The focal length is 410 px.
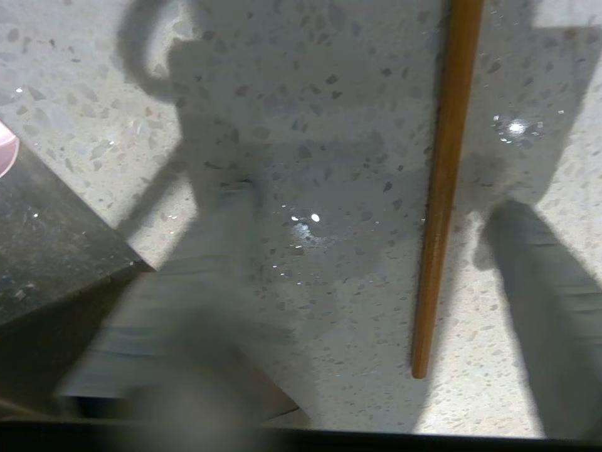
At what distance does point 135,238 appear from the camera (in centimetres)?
13.4

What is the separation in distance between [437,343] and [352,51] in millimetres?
128

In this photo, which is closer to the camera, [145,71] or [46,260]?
[145,71]

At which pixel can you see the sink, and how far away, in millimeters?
[0, 252], 404 millimeters

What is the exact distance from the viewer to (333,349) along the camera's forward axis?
0.173 metres

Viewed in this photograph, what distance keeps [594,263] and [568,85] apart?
78 millimetres

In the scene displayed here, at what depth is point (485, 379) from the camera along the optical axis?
0.193 meters

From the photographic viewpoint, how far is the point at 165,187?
0.124m

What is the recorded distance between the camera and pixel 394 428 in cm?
21.7

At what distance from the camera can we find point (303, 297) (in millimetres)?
154

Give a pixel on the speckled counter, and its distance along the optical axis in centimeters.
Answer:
(321, 95), 10.9 centimeters

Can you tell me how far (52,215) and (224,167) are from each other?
329 mm

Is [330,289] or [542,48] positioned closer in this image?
[542,48]

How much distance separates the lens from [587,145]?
4.67 inches

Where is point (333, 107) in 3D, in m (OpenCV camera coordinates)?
(0.009, -0.032, 0.111)

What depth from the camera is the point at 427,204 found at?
0.425ft

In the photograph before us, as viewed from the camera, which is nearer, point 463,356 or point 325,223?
point 325,223

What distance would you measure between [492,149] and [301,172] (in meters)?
0.058

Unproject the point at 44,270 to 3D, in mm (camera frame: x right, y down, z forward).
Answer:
(-246, 44, 412)
